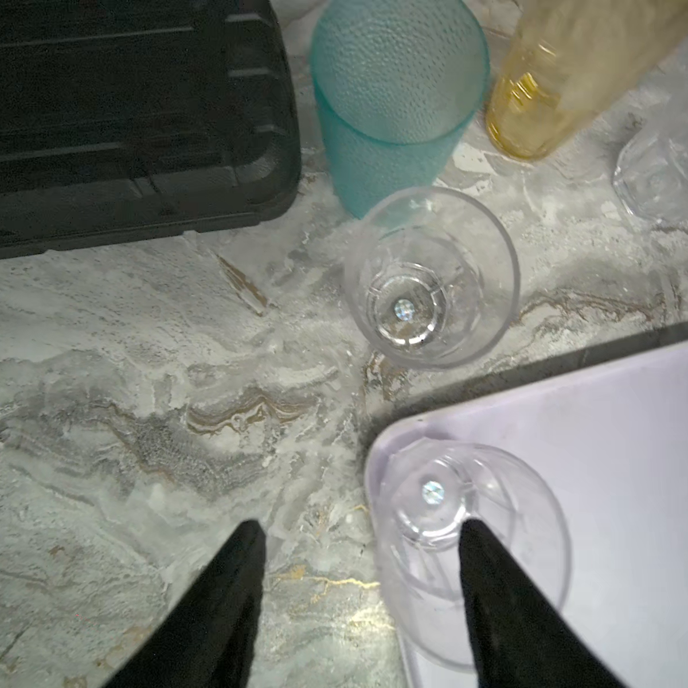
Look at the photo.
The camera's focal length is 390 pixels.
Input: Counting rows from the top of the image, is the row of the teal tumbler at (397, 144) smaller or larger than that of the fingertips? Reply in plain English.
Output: The row number is smaller for the teal tumbler at (397, 144).
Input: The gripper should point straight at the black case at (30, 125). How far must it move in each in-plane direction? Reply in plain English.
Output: Jog 7.1 inches to the left and 3.3 inches up.
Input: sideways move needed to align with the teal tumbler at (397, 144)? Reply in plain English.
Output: Roughly 0.5 inches to the right for the teal tumbler at (397, 144).
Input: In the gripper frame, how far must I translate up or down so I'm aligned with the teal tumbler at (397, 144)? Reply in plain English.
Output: Jog 3.1 inches up.
